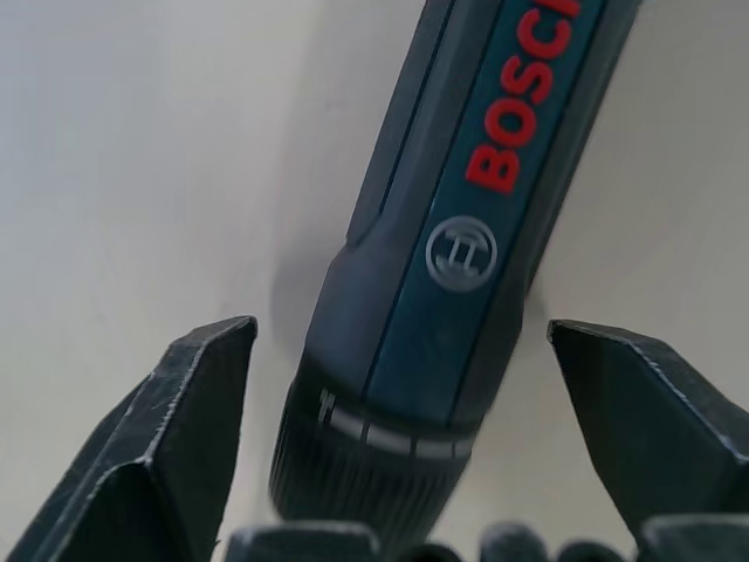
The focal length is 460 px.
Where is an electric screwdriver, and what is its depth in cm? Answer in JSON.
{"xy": [414, 328], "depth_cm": 7.7}
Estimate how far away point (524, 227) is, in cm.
7.6
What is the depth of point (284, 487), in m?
0.090
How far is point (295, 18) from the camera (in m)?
0.097
